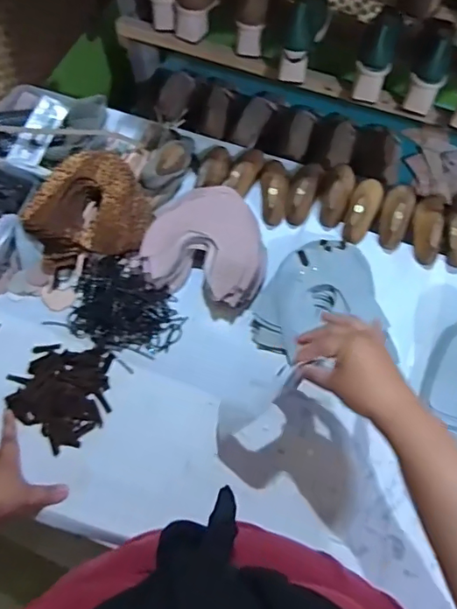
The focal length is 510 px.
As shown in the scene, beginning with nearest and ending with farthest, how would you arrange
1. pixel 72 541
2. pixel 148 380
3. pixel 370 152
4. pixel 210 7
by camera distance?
1. pixel 72 541
2. pixel 148 380
3. pixel 210 7
4. pixel 370 152

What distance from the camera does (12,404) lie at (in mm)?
741

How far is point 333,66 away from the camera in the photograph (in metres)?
1.15

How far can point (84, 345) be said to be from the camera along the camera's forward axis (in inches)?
31.08

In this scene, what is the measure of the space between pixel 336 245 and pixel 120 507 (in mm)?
492

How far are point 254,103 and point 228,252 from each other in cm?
44.1

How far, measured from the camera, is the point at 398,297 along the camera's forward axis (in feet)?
2.69

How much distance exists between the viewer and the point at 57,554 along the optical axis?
27.03 inches

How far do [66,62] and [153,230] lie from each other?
70.1 centimetres

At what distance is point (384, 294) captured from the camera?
820 millimetres

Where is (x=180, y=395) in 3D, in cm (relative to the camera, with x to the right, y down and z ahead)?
(-6.7, 12.6, 76.1)

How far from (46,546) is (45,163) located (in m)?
0.61

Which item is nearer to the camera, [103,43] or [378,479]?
[378,479]

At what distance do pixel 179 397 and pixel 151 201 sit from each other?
0.33 m

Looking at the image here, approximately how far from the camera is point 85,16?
118.0 cm

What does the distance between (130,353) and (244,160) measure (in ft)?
1.34

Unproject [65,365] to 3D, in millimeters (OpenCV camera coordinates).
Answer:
(-234, 82, 764)

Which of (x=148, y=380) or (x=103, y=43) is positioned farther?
(x=103, y=43)

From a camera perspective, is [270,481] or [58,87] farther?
[58,87]

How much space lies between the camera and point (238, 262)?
2.613 ft

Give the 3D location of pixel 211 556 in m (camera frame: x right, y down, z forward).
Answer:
(-0.010, 0.163, 0.354)

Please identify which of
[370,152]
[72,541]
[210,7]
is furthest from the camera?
[370,152]

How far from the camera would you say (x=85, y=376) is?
0.76m
